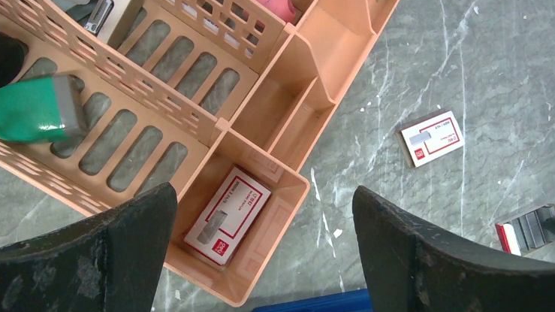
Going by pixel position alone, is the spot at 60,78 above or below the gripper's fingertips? In the frame, the spot at 60,78 is above the gripper's fingertips.
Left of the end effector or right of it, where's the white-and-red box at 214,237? Left, I think.
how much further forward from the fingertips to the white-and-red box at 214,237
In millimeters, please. That'd be 26 mm.
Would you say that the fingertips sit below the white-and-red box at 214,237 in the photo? No.
